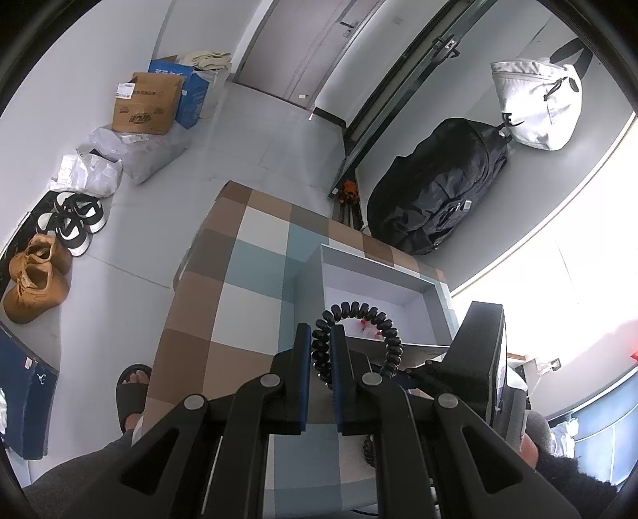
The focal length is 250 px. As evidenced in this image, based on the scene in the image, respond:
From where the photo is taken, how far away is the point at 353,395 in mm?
75

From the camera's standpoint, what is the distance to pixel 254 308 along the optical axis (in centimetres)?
23.4

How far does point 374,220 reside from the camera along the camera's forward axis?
692 mm

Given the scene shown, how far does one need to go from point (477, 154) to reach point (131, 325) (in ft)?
3.057

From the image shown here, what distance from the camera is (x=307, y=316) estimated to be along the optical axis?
0.223 meters

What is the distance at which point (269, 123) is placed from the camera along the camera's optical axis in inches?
58.47

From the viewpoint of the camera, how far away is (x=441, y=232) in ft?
1.866

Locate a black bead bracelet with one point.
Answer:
[359, 332]

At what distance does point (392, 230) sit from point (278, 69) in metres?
2.154

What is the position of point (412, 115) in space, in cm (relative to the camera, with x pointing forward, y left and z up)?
(95.9, -46.0, 76.8)

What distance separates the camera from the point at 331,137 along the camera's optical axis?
186.1cm

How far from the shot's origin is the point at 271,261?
278 millimetres

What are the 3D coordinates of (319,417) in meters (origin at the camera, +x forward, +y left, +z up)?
(0.199, -0.001, -0.134)

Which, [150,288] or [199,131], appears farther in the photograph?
[199,131]

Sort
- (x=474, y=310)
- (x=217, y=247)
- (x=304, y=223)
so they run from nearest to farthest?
(x=474, y=310) → (x=217, y=247) → (x=304, y=223)

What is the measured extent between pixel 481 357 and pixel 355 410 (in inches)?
3.77

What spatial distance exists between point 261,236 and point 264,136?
1.332 meters

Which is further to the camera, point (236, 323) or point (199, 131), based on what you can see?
point (199, 131)
